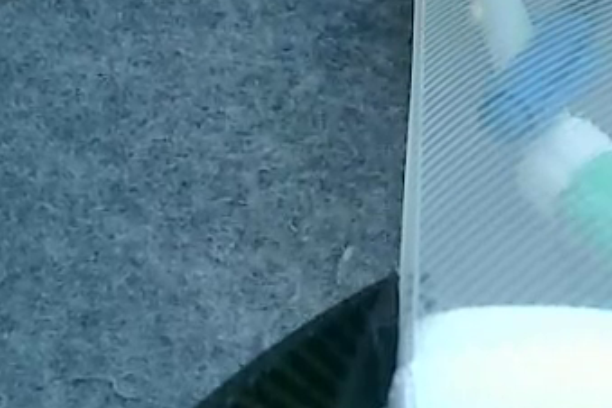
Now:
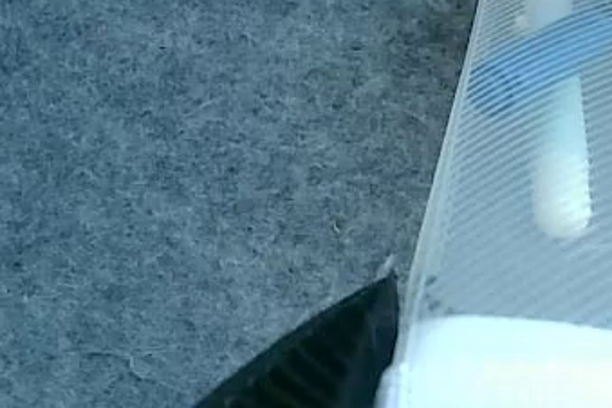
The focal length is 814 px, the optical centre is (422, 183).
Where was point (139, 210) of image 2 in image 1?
[102, 235]
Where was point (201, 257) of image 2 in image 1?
[166, 273]
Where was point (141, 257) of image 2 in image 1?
[110, 280]
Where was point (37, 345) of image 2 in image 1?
[23, 379]
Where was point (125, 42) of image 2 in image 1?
[65, 75]
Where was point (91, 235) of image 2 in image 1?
[59, 266]
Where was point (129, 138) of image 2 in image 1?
[82, 167]
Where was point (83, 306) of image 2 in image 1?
[61, 335]
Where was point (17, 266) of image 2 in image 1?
out of view
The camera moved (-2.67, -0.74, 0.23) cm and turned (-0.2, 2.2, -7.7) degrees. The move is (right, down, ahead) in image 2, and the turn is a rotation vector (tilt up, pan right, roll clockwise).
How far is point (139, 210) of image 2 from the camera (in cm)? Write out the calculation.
In image 1: (102, 235)
Lens distortion: small
With the camera's turn undone = (102, 235) rotated by (0.2, -2.2, 7.7) degrees = (61, 187)
Parallax in x = 61 - 139 = -78 px
Pixels from centre = 61 - 422 = -361 px
Depth = (focal length · move right - pixels from centre · move ahead) / parallax = (814 · (-2.67) - (-361) · 0.23) / (-78) = (-2173.38 - (-83.03)) / (-78) = -2090.35 / (-78) = 26.8 cm
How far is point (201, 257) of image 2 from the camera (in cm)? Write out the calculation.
In image 1: (166, 273)
Lens distortion: small
With the camera's turn undone = (166, 273) rotated by (0.2, -2.2, 7.7) degrees = (122, 234)
Parallax in x = 122 - 201 = -79 px
Pixels from centre = 122 - 422 = -300 px
Depth = (focal length · move right - pixels from centre · move ahead) / parallax = (814 · (-2.67) - (-300) · 0.23) / (-79) = (-2173.38 - (-69)) / (-79) = -2104.38 / (-79) = 26.6 cm
